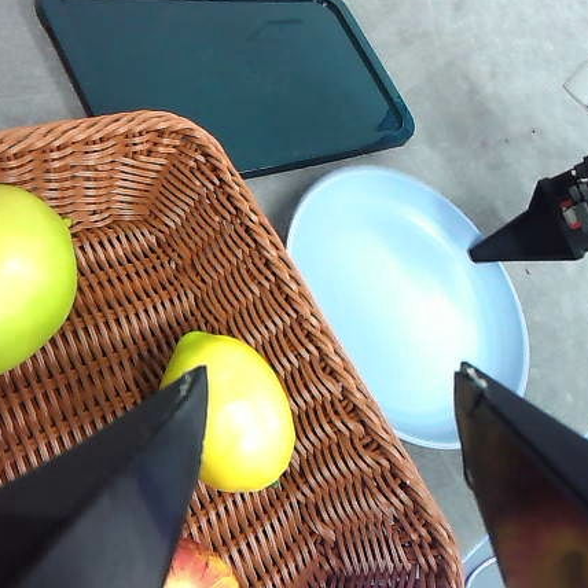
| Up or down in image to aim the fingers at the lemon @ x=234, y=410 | Down. |
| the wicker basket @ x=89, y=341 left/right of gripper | Left. |
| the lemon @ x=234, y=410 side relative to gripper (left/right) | Left. |
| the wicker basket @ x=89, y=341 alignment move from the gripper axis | Left by 0.122 m / down by 0.077 m. |
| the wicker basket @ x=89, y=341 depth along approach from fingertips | 0.166 m. |
